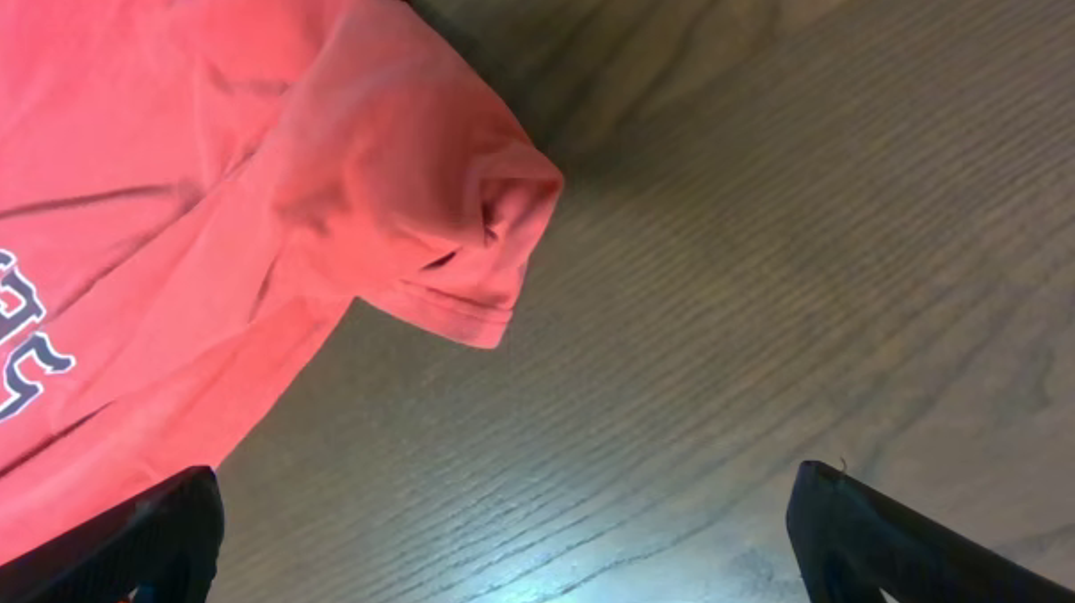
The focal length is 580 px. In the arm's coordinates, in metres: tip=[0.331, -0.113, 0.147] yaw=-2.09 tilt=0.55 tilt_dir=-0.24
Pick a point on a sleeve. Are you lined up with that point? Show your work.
Sleeve: at (452, 214)
Where the gripper would land: (561, 415)
Gap right in the picture ≈ -0.041 m
Gap up in the picture ≈ 0.081 m
Picture right, in the arm's axes = (cos(yaw), sin(yaw)) = (cos(-2.09), sin(-2.09)) = (-0.496, -0.868)
Picture up, in the arm's axes = (-sin(yaw), cos(yaw)) = (0.868, -0.496)
Move = gap right * picture right + gap up * picture up = -0.041 * (-0.496, -0.868) + 0.081 * (0.868, -0.496) = (0.091, -0.005) m
Goal = tip + move = (0.331, -0.113) + (0.091, -0.005) = (0.422, -0.118) m
Distance to move = sqrt(0.091^2 + (-0.005)^2) = 0.091 m
Lined up (within 0.02 m)? 0.091 >= 0.02, so no
